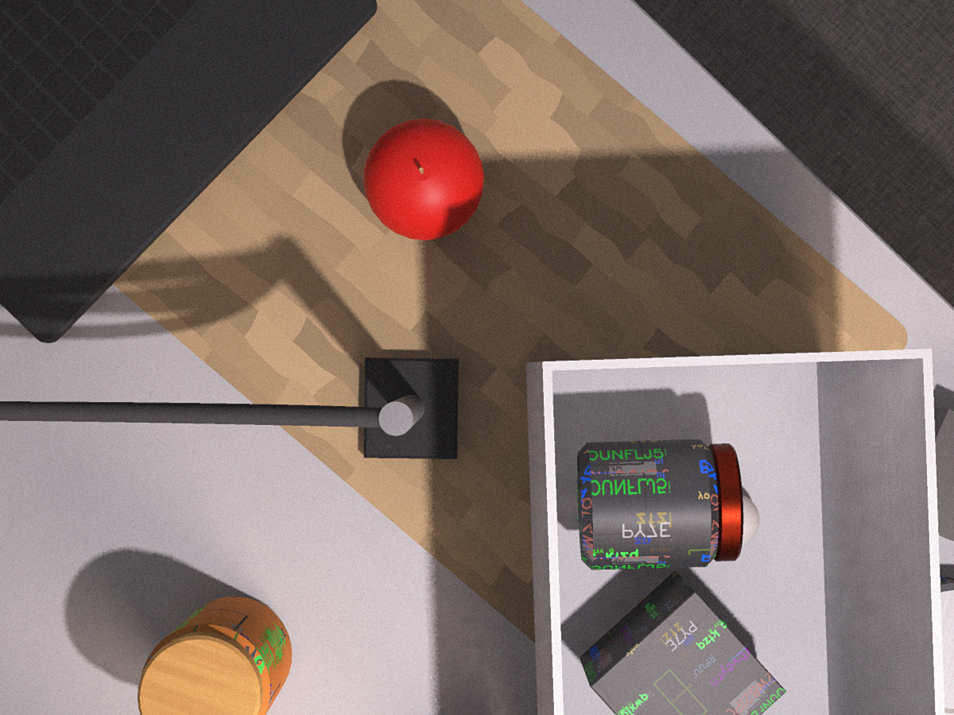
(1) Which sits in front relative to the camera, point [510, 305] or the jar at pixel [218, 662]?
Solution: jar at pixel [218, 662]
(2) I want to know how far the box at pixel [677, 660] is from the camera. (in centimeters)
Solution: 83.2
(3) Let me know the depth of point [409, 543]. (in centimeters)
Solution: 92.0
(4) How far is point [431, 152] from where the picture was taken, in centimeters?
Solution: 85.1
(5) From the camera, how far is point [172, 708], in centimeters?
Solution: 79.4
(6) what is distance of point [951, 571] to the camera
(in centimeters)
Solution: 92.1
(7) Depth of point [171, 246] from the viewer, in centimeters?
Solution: 92.0
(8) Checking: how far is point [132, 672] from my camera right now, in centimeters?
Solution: 91.9
